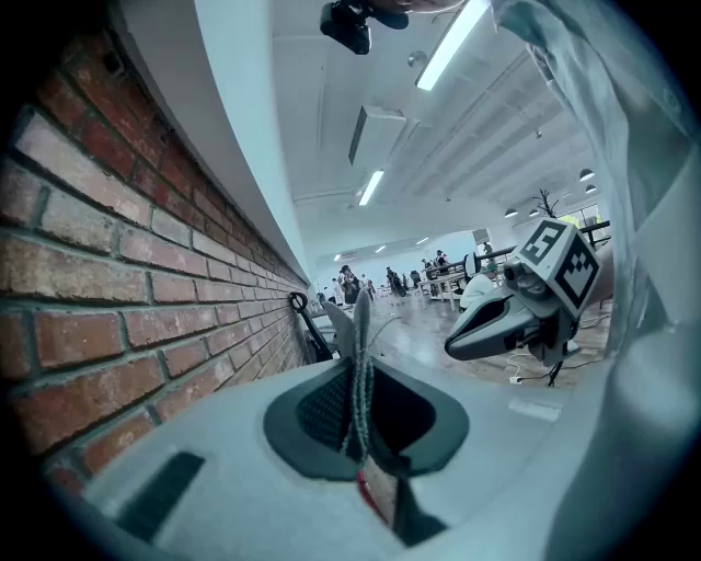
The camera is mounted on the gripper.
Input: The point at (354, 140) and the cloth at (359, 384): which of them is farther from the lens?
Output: point at (354, 140)
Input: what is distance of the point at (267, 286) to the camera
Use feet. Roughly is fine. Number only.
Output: 3
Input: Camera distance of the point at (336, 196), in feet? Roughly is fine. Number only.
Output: 11
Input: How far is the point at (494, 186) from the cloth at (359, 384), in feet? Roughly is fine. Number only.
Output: 22
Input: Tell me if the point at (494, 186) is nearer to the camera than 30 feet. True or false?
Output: True
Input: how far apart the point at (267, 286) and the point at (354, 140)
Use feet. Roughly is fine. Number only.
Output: 8
